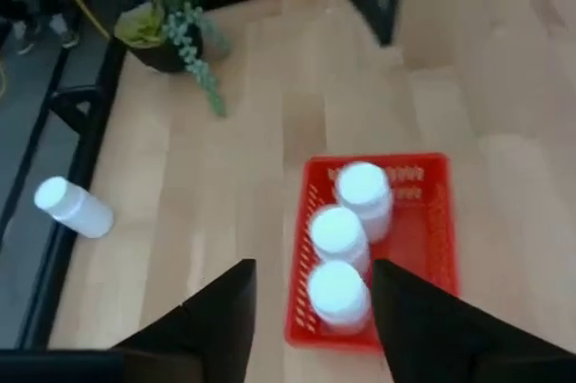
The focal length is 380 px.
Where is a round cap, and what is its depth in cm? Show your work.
Position in the image: (337, 230)
Opposite edges: (310, 237), (361, 221)
Size in pixels = √((361 − 310)² + (237 − 221)²) = 53 px
Real size ≈ 3.7 cm
Depth = focal length × real size ÷ size in pixels = 380 × 3.7 ÷ 53 = 26.5 cm
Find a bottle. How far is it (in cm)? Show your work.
Position in the image: (63, 199)
Opposite edges: (64, 225), (84, 189)
Size in pixels = √((84 − 64)² + (225 − 189)²) = 41 px
Real size ≈ 4.2 cm
Depth = focal length × real size ÷ size in pixels = 380 × 4.2 ÷ 41 = 38.9 cm
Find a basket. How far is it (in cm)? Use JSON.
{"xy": [416, 245], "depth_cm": 32.6}
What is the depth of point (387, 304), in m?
0.09
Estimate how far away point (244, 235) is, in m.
0.37
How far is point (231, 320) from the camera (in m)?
0.07
